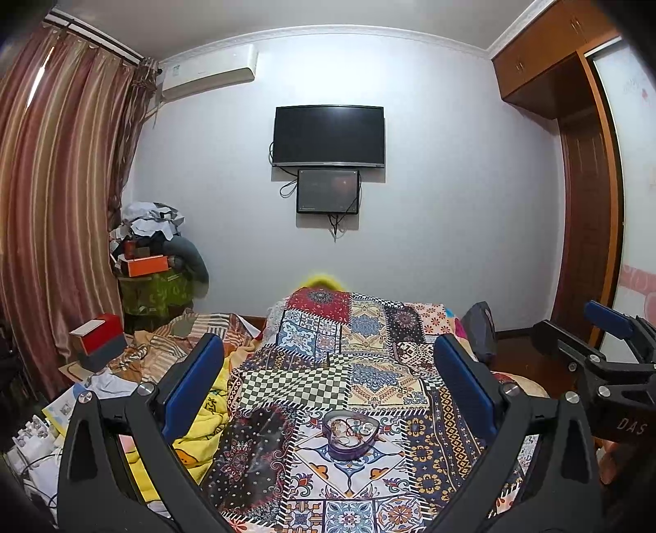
What's the depth to the patchwork cloth at [369, 369]? [centimetres]
Answer: The patchwork cloth at [369, 369] has a depth from the camera of 57.4 cm.
What distance is the purple heart-shaped jewelry box at [348, 435] from the camera at? [centimetres]
Answer: The purple heart-shaped jewelry box at [348, 435] sits 35.6 cm from the camera.
how much farther is the spot at [371, 292] compared to the TV at [328, 135]
[centimetres]
Answer: The depth of the spot at [371, 292] minus the depth of the TV at [328, 135] comes out to 26.2 cm.
